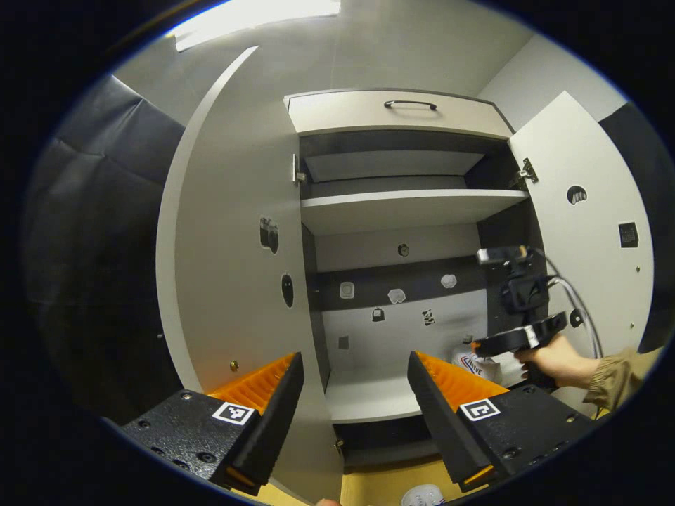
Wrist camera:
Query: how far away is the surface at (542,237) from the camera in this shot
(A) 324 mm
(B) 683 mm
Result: A
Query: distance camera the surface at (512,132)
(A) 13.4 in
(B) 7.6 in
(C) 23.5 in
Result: A
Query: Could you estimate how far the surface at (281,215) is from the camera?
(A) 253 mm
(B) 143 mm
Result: A
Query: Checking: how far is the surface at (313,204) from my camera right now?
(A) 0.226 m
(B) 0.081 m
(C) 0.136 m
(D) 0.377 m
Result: D
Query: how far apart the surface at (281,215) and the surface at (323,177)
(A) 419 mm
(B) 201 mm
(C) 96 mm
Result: A
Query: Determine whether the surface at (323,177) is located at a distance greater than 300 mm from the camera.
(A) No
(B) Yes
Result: B
